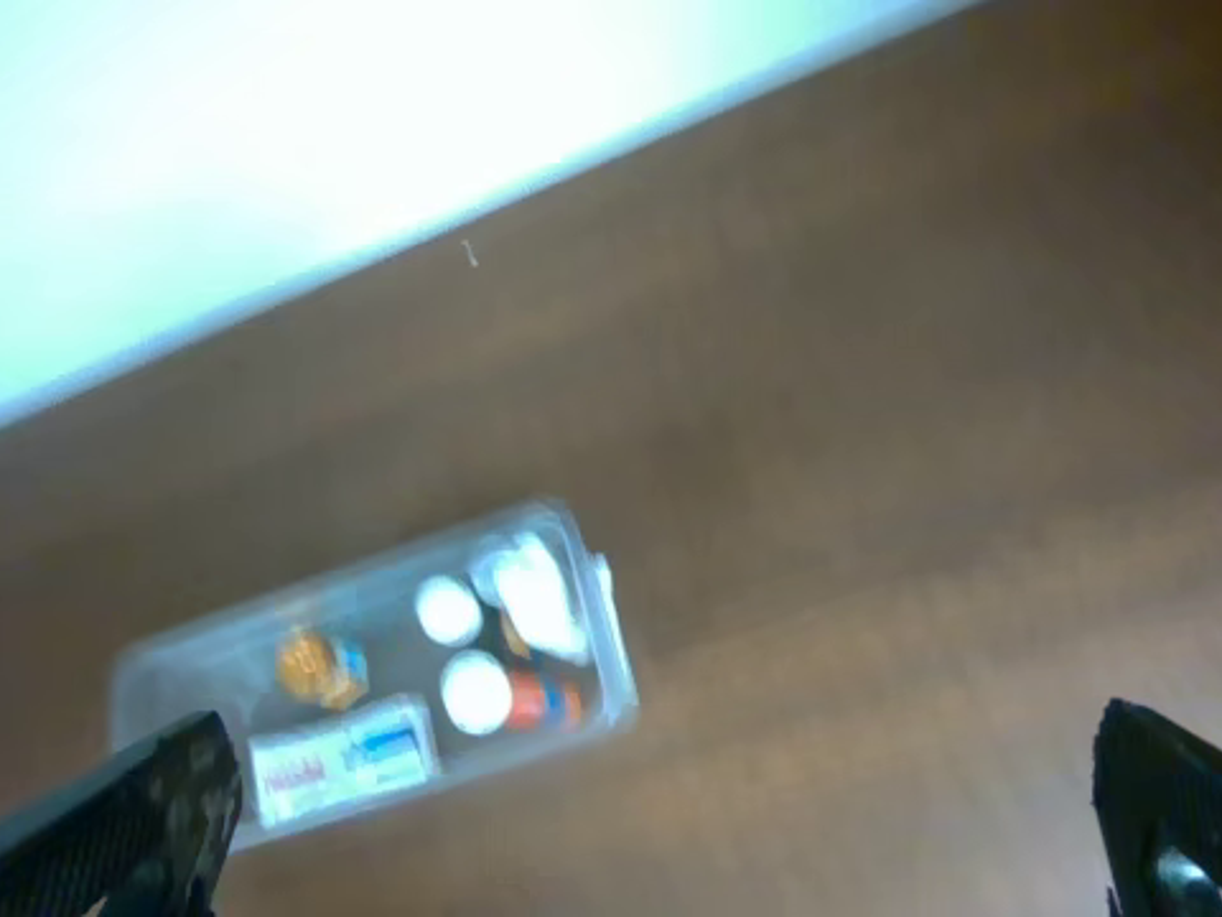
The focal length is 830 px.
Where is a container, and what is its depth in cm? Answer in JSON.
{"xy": [350, 666], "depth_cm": 57.8}
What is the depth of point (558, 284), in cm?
65.5
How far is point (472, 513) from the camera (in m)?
0.606
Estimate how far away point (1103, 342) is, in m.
0.536
